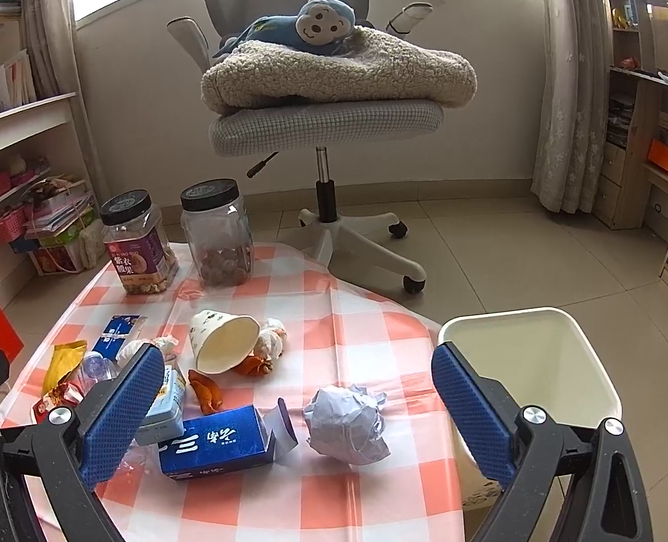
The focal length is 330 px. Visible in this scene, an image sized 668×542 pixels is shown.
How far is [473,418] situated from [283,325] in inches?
14.86

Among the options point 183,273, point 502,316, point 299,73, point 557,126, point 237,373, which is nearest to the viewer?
point 237,373

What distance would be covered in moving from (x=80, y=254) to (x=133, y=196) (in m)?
0.961

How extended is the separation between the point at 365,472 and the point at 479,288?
741 millimetres

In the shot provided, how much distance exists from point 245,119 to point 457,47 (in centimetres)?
107.1

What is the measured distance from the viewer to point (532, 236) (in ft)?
3.585

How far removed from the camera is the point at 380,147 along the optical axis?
4.225 feet

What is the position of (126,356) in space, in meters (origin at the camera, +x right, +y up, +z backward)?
(-0.269, -0.118, -0.362)

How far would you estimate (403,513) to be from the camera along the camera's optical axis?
0.227 metres

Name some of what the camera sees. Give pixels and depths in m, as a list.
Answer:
- crumpled paper ball (347,422): 0.248 m
- white bin (529,361): 0.445 m
- blue box (214,446): 0.253 m
- cup (224,342): 0.348 m

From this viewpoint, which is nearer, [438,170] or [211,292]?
[211,292]

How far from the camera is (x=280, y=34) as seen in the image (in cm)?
53.8

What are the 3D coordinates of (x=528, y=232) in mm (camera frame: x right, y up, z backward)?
(763, 137, -1116)

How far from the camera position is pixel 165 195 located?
132.8 cm

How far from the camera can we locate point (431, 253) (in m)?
1.048

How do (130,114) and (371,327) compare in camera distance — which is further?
(130,114)

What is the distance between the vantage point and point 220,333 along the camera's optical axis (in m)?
0.343

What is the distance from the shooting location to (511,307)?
2.655 ft
